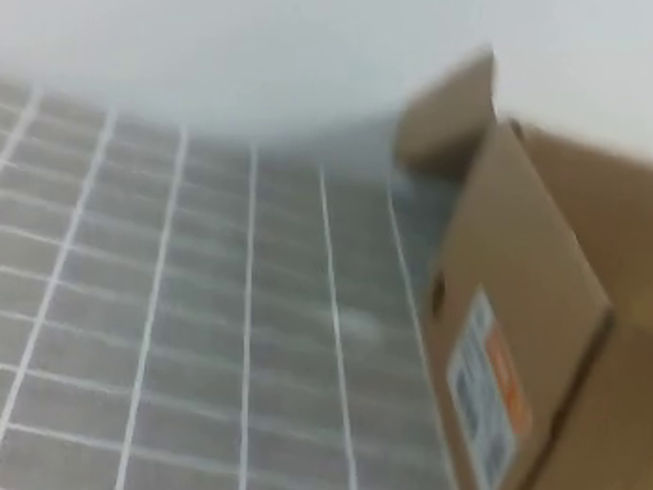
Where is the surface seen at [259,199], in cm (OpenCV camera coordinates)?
(-4.2, -2.9, 72.8)

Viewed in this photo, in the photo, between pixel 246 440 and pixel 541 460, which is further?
pixel 246 440

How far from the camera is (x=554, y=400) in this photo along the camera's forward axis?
1.393 ft

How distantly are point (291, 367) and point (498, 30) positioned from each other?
323mm

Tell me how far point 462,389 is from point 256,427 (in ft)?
0.325

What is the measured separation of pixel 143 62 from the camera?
768 millimetres

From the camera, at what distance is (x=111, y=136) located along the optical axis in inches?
29.34

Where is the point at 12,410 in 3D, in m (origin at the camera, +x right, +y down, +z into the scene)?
(-0.127, 0.067, 0.461)

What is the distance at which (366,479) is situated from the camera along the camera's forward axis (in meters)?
0.489

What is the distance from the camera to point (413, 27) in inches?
30.17

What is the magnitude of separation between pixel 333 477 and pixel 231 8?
1.236 feet

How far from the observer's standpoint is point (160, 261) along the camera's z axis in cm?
61.0

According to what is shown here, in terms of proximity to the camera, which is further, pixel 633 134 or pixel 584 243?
pixel 633 134

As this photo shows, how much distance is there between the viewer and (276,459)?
0.484m

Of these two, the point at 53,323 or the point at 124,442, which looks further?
the point at 53,323

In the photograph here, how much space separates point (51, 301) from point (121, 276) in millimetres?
49

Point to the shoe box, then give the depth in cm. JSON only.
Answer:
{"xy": [573, 331], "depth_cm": 42.6}

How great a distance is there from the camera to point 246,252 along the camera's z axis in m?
0.652
